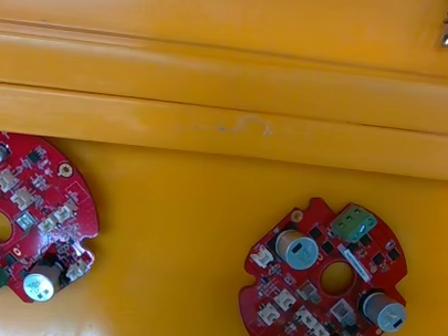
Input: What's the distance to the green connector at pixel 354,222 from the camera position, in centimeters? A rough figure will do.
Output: 21 cm or so.
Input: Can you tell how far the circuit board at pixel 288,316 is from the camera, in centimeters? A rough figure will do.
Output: The depth is 22 cm.
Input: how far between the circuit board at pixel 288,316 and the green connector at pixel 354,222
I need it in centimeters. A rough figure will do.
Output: About 6 cm.
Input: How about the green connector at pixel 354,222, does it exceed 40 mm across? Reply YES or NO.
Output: NO
